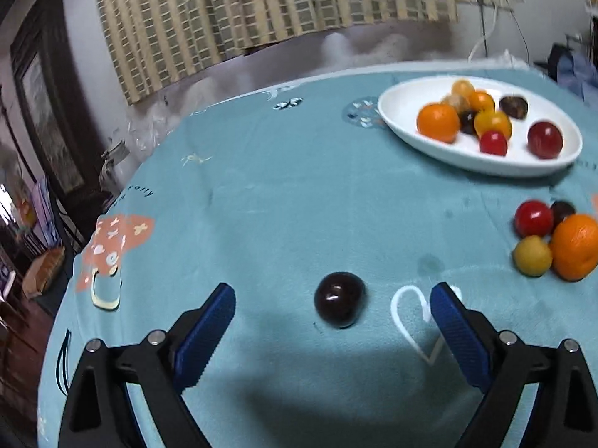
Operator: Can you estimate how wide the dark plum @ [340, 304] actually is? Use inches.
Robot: 1.0 in
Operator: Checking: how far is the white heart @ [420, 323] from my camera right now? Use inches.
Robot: 5.1 in
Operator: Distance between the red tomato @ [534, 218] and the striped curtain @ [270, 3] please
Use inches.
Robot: 35.6 in
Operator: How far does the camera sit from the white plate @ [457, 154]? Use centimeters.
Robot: 18.4 cm
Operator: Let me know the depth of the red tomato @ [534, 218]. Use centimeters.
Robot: 13.5 cm
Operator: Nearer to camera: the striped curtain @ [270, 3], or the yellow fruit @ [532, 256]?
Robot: The yellow fruit
